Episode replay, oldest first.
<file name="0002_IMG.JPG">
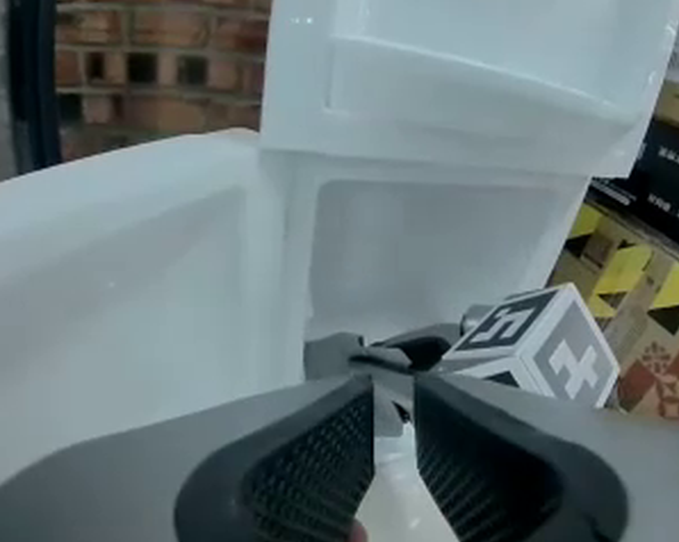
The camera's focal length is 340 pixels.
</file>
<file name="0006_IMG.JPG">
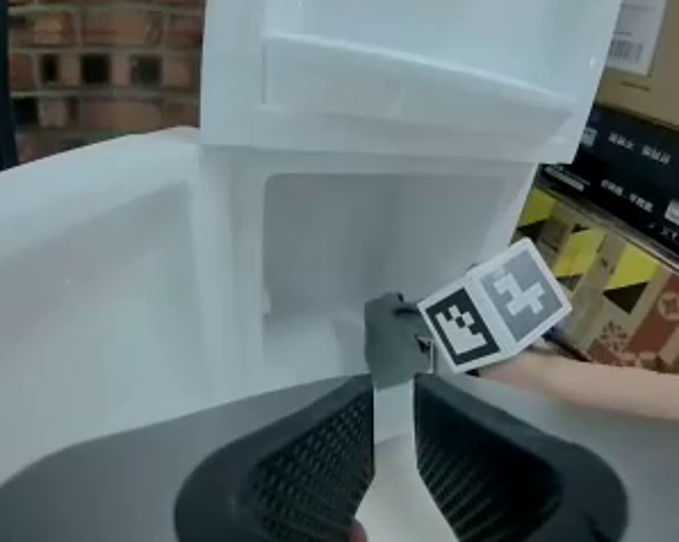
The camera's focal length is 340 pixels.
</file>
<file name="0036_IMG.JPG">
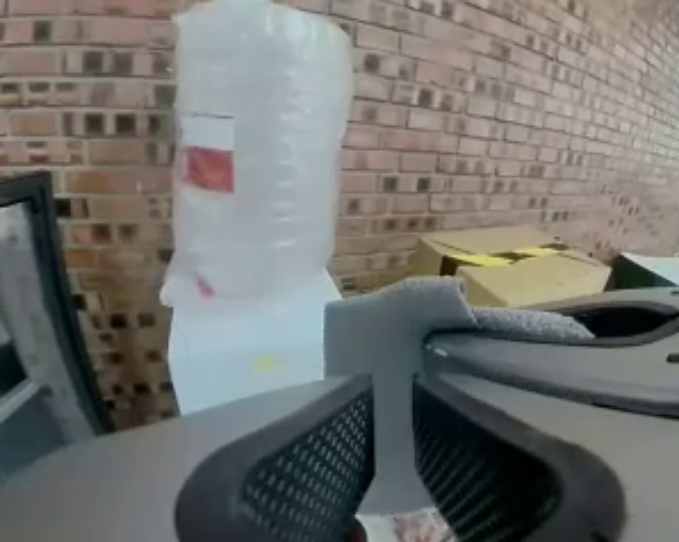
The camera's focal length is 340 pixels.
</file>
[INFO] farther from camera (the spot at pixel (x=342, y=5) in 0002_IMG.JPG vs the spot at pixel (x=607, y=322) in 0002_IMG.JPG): the spot at pixel (x=607, y=322) in 0002_IMG.JPG
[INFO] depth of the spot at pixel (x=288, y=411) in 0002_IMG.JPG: 9 cm
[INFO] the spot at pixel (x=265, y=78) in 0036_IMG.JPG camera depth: 41 cm
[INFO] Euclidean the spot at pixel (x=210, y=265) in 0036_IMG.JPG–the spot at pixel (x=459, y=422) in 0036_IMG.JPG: 51 cm
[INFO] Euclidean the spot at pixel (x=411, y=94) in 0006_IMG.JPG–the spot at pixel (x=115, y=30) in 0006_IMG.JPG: 51 cm
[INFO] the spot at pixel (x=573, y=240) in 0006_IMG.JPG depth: 40 cm
